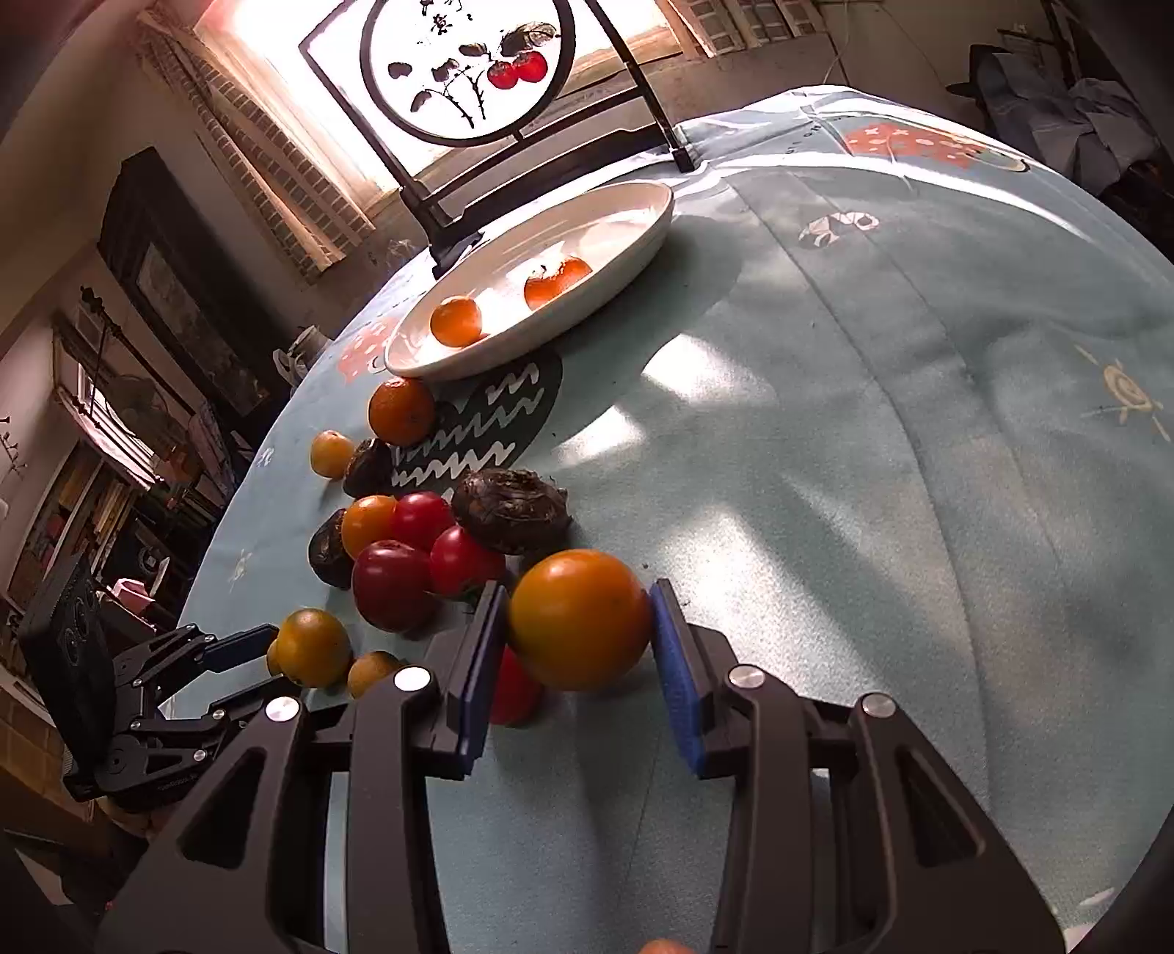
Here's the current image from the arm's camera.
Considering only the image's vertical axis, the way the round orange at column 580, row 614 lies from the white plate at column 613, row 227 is down.
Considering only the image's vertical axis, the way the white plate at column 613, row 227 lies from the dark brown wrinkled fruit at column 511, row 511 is up.
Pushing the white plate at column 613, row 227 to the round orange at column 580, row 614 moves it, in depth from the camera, closer
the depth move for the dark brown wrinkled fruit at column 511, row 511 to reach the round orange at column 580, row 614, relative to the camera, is closer
